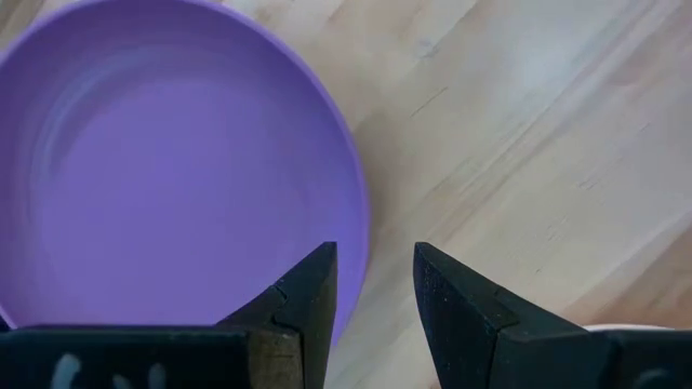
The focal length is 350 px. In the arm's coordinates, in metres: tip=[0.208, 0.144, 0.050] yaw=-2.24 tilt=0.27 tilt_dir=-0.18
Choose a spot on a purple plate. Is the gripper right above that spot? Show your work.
Purple plate: at (162, 162)
Where the gripper would land: (386, 221)
Error right in the picture ≈ -0.113 m
Error up in the picture ≈ 0.029 m
Picture right, in the arm's axes = (cos(yaw), sin(yaw)) = (cos(-2.24), sin(-2.24)) = (-0.620, -0.784)
Picture up, in the arm's axes = (-sin(yaw), cos(yaw)) = (0.784, -0.620)
Move = error right * picture right + error up * picture up = -0.113 * (-0.620, -0.784) + 0.029 * (0.784, -0.620) = (0.093, 0.071) m
Goal = tip + move = (0.208, 0.144) + (0.093, 0.071) = (0.301, 0.215) m
Distance to move = sqrt(0.093^2 + 0.071^2) = 0.117 m
Lined up (within 0.02 m)? 0.117 >= 0.02, so no
